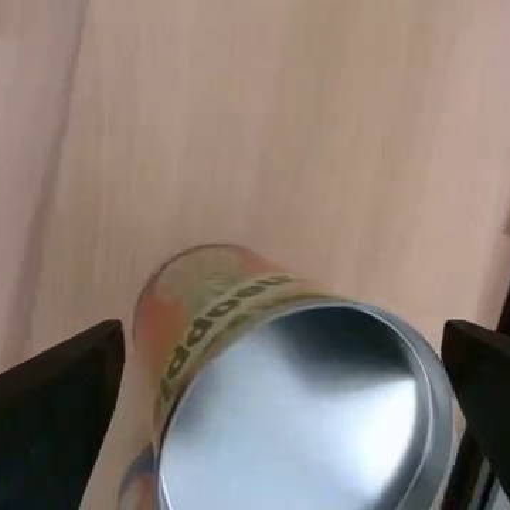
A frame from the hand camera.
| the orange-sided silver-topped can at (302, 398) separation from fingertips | 1.5 centimetres |
